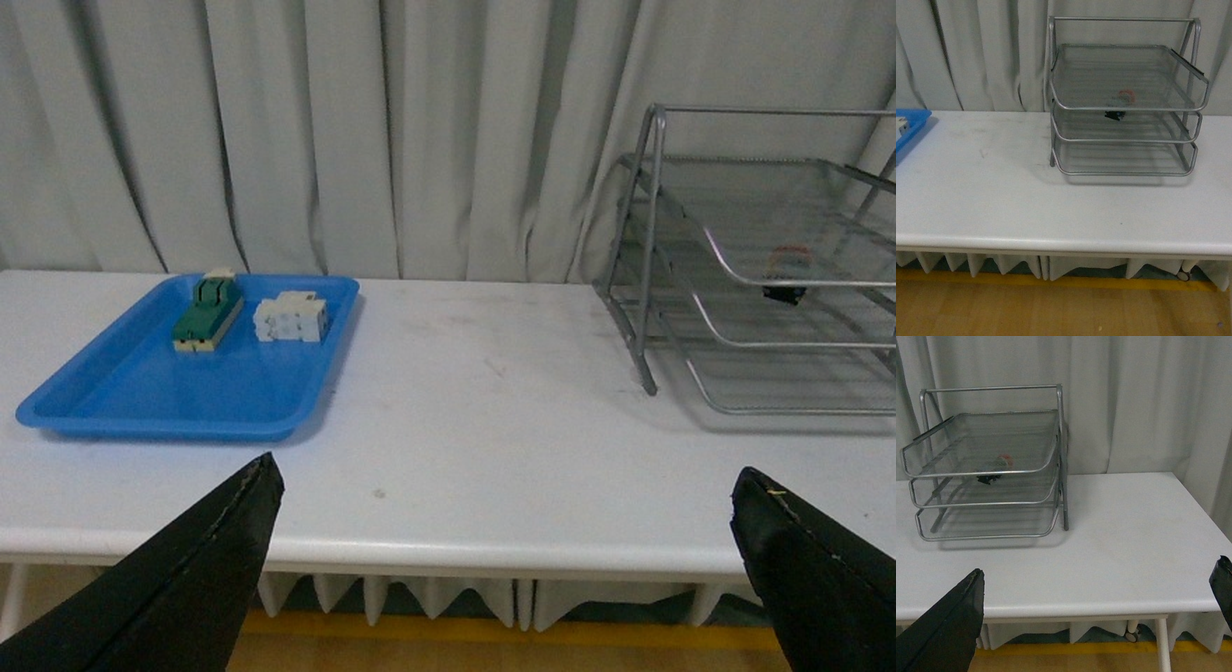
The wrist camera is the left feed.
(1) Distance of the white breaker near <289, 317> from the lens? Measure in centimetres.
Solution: 63.8 cm from the camera.
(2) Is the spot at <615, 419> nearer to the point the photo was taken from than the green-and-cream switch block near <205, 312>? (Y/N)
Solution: Y.
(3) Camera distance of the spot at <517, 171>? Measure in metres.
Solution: Depth: 0.687 m.
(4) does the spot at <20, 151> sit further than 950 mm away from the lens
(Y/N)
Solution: N.
